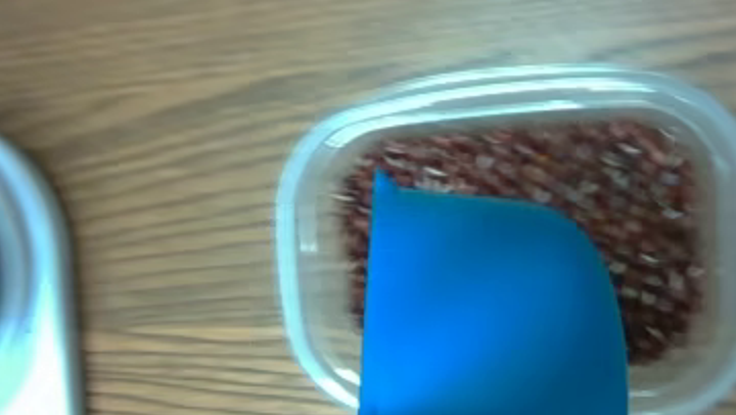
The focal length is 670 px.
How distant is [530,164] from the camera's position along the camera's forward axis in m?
0.251

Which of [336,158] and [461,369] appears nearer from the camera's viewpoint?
[461,369]

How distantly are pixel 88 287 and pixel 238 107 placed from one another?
0.414 feet

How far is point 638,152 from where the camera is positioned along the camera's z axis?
0.237 meters

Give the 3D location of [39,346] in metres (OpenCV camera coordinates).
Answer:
(-0.166, 0.070, 0.331)

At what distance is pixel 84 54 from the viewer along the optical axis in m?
0.344

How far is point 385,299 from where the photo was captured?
0.102 meters

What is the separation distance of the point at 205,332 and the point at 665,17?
253 millimetres

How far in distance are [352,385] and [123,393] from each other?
0.167 metres

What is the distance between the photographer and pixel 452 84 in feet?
0.969

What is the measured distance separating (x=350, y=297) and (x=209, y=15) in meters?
0.155

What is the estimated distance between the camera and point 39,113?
35.2 cm

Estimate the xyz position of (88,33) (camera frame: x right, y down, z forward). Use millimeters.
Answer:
(-141, -87, 343)

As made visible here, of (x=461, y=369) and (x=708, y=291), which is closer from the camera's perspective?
(x=461, y=369)

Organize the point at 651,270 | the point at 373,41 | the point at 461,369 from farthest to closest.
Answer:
the point at 373,41 → the point at 651,270 → the point at 461,369

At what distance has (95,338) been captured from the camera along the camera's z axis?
34.9cm

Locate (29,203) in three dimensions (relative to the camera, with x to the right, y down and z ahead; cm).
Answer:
(-16.6, -0.2, 32.7)

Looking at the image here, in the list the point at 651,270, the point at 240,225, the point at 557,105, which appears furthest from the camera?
the point at 240,225

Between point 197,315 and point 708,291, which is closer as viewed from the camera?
point 708,291

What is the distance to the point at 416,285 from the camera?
10.4 cm

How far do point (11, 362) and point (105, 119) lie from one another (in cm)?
13.3

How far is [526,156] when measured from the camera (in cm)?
25.0

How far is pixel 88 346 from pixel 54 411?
0.121 ft
